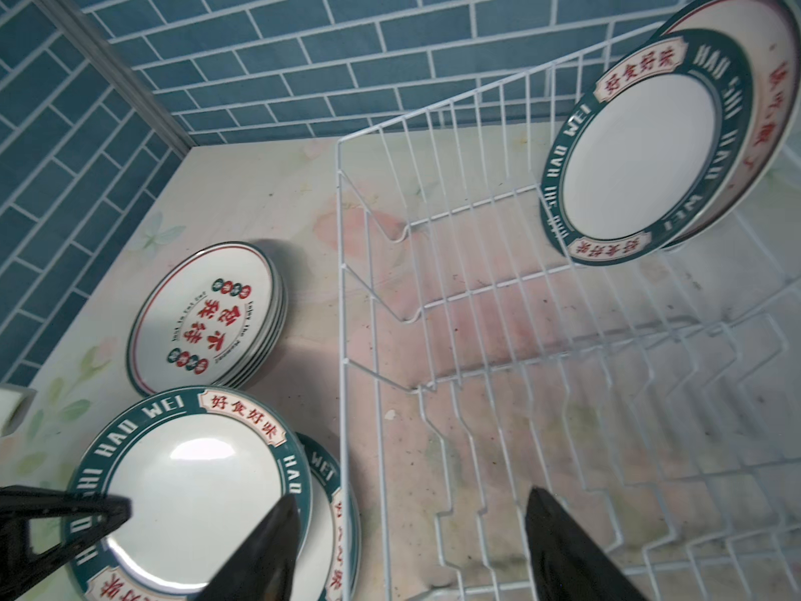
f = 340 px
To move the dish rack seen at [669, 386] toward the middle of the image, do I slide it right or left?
left
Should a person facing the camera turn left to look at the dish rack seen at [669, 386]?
yes
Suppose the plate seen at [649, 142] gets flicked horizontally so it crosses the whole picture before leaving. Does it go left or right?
left
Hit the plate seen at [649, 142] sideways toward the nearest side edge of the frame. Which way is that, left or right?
right
